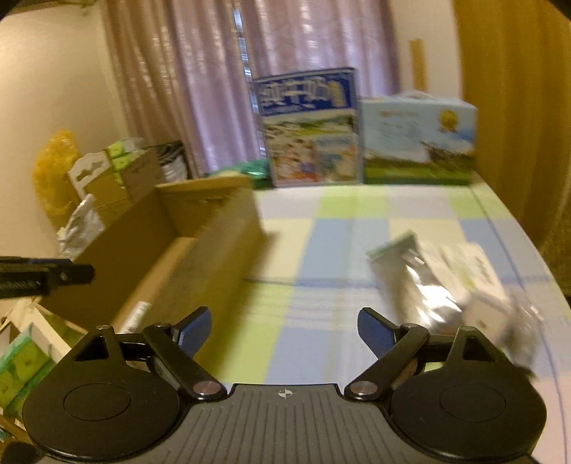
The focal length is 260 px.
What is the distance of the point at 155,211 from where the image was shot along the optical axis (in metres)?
0.481

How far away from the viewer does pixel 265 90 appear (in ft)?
1.655

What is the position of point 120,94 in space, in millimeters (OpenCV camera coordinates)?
(-1190, -1102, 1425)

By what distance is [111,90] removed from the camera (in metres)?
1.412

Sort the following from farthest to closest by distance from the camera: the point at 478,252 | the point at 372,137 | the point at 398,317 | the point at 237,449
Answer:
the point at 372,137
the point at 478,252
the point at 398,317
the point at 237,449

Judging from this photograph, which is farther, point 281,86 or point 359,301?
point 281,86

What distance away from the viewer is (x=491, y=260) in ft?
1.112

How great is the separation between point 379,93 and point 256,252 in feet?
4.123

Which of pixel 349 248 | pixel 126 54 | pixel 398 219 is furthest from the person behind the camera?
pixel 126 54

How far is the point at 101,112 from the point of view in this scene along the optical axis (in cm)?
141.0

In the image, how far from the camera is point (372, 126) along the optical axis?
510mm

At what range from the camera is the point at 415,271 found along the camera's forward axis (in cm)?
28.7

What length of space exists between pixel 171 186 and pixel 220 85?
124.7 cm

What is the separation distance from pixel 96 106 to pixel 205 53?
89.0 cm

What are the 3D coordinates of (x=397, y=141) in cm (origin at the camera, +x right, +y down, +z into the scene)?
(24.6, -23.0, 51.4)

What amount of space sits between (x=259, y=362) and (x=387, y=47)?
1.509m

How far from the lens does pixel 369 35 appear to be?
101.3 cm

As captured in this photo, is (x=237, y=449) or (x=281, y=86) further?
(x=281, y=86)

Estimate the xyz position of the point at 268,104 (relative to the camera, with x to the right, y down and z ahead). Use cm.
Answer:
(-3.5, -31.1, 52.6)

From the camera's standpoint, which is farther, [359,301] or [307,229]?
[307,229]

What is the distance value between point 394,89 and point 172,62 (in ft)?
4.302

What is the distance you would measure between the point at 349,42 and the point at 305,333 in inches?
56.88

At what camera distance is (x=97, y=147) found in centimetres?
144.9
